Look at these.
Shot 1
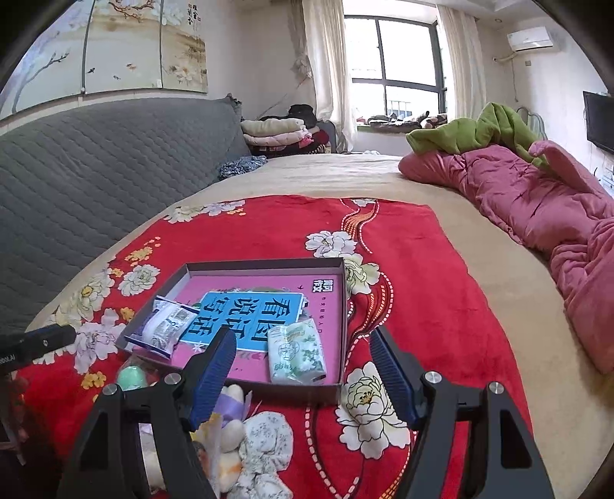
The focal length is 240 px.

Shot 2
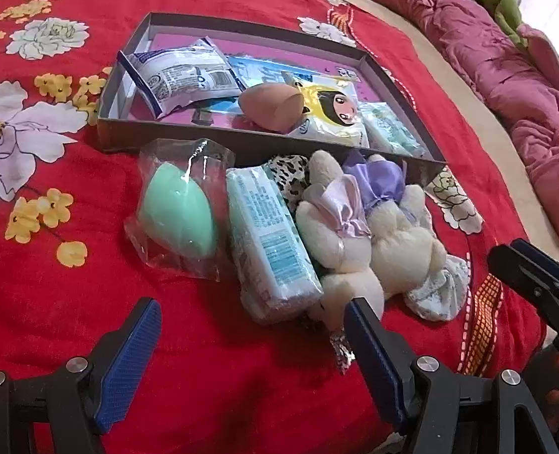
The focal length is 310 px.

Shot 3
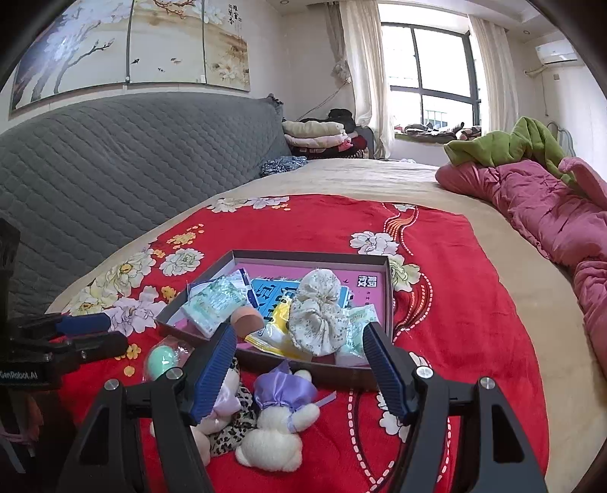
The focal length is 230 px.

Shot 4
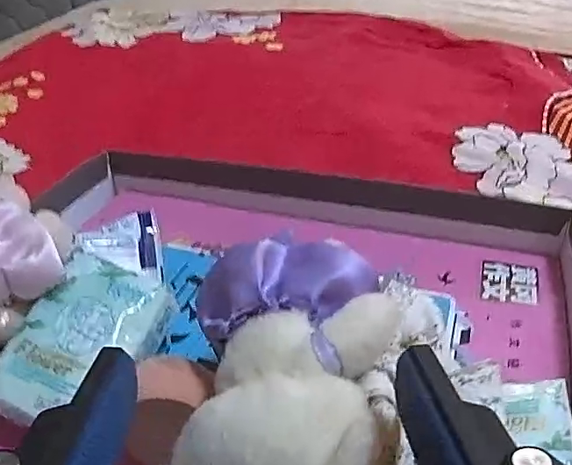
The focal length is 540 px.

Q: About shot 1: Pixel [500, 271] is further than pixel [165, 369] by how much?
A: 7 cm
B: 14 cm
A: B
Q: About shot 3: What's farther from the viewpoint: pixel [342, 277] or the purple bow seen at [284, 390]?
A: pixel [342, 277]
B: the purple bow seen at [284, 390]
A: A
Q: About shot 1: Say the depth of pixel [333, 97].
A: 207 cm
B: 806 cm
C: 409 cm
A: A
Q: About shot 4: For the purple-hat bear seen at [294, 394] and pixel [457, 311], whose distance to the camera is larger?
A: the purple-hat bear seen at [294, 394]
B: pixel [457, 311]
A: B
